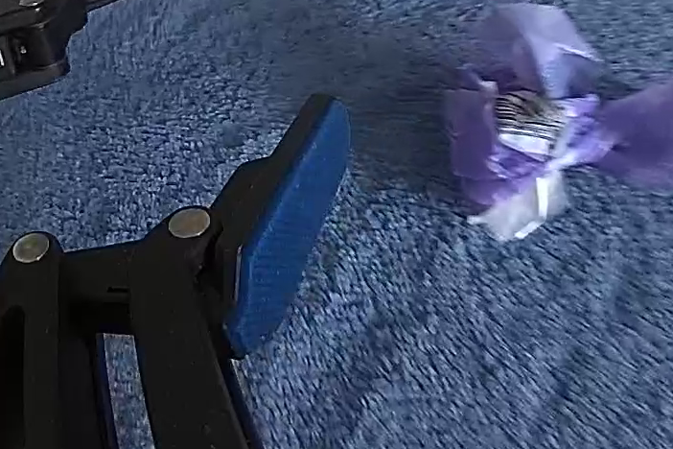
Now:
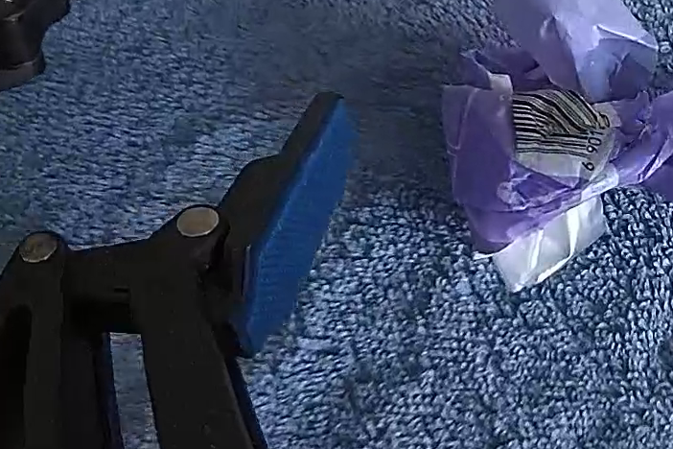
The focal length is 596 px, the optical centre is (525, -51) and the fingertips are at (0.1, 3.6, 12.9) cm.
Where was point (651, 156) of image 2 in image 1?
[600, 143]
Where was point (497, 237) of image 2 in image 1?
[485, 200]
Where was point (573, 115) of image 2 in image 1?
[540, 108]
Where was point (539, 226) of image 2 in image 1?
[517, 192]
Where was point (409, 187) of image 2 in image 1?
[417, 174]
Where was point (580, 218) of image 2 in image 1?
[548, 188]
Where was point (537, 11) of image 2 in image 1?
[511, 34]
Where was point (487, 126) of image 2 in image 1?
[477, 116]
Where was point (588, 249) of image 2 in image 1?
[554, 218]
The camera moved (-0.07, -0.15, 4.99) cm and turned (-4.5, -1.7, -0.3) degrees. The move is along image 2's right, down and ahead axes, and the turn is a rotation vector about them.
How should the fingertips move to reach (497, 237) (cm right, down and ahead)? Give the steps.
Match in image 1: (485, 200)
Lens distortion: noticeable, but triangulation still works here
Without the rotation = (485, 200) rotated by (4.5, 1.7, 0.3) degrees = (502, 146)
Disparity in y = 146 − 237 = -91 px
Pixels from centre = 146 − (-51) = 197 px
Depth = (focal length × move down − pixels from centre × move ahead) ÷ disparity = (596 × (-0.15) − 197 × 4.99) ÷ (-91) = (-89.4 − 983.03) ÷ (-91) = -1072.43 ÷ (-91) = 11.8 cm
Right of the camera ≈ -0.6 cm
Down from the camera ≈ 6.2 cm
Offset = (right, down, depth) − fingertips = (-0.6, 6.2, 11.8) − (0.1, 3.6, 12.9) = (-0.7, 2.6, -1.1) cm
Would the fingertips close on that exact spot? no
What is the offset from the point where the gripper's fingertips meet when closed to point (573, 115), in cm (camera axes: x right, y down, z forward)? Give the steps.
Match in image 1: (540, 108)
Lens distortion: small
Without the rotation = (540, 108) rotated by (4.5, 1.7, 0.3) degrees = (557, 59)
Disparity in y = 59 − 115 = -56 px
Pixels from centre = 59 − (-51) = 110 px
Depth = (focal length × move down − pixels from centre × move ahead) ÷ disparity = (596 × (-0.15) − 110 × 4.99) ÷ (-56) = (-89.4 − 548.9) ÷ (-56) = -638.3 ÷ (-56) = 11.4 cm
Right of the camera = (x − centre x) × depth ÷ focal length = (573 − 525) × 11.4 ÷ 596 = 0.9 cm
Down from the camera = (y − centre y) × depth ÷ focal length = (115 − (-51)) × 11.4 ÷ 596 = 3.2 cm
Offset = (right, down, depth) − fingertips = (0.9, 3.2, 11.4) − (0.1, 3.6, 12.9) = (0.8, -0.4, -1.5) cm
Would the fingertips close on that exact spot? yes
